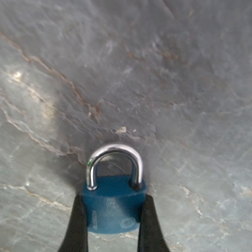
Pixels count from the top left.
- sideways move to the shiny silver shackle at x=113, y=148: Right: 0.003 meters
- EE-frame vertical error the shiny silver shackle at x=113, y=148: Up: 0.040 meters
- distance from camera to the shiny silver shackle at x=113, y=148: 0.080 meters
